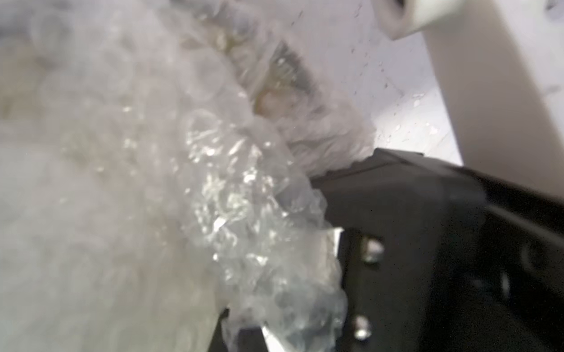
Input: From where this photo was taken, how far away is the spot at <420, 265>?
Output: 3.3 in
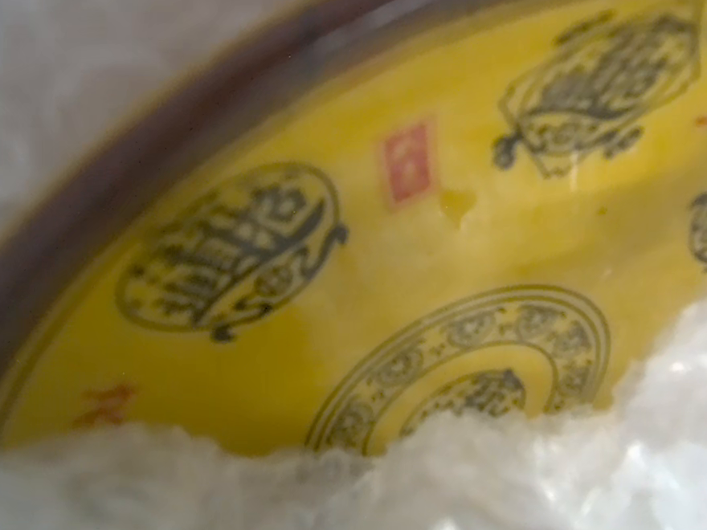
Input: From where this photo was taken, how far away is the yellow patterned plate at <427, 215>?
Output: 2.5 in
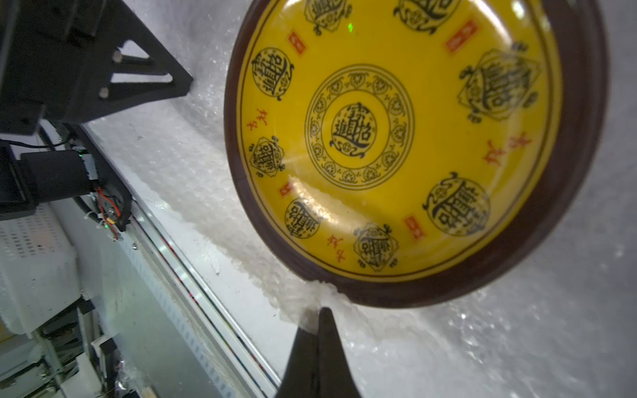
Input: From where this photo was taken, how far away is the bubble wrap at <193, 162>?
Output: 8.0 in
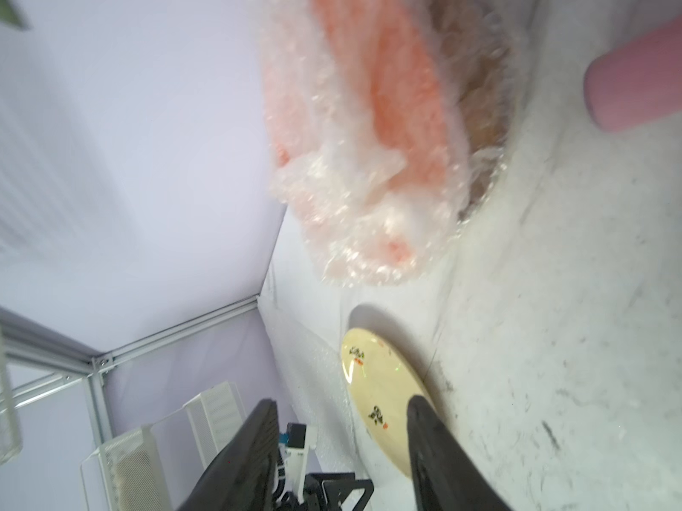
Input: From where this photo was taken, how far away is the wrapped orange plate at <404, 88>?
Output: 4.5 in
